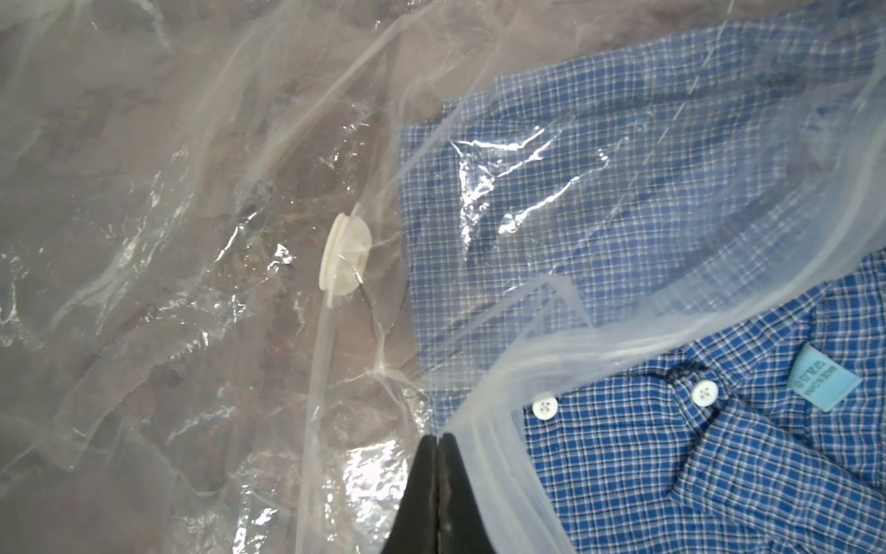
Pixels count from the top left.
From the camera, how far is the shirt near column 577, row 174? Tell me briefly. Around 17.1 cm.
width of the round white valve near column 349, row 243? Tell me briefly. About 2.7 cm, judging by the image.
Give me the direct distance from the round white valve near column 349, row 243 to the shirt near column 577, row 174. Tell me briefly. Roughly 13.7 cm.
